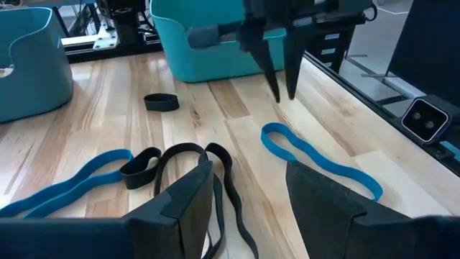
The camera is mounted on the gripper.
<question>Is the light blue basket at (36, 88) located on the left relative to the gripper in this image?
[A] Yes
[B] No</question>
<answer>A</answer>
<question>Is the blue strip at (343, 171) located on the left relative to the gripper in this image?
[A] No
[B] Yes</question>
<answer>A</answer>
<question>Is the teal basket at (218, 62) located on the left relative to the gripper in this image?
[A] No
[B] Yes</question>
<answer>B</answer>
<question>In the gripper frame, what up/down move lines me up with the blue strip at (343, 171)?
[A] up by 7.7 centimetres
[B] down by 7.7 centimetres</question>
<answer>B</answer>
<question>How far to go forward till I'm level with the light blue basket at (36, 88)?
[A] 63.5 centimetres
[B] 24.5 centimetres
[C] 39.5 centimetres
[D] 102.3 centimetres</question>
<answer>B</answer>
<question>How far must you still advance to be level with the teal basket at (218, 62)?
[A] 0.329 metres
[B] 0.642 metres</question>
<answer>A</answer>
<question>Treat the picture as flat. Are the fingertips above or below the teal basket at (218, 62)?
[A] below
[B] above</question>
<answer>A</answer>
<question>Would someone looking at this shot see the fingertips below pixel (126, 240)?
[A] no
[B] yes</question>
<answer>A</answer>
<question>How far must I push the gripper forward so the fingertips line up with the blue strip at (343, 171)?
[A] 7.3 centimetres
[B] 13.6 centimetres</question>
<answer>B</answer>
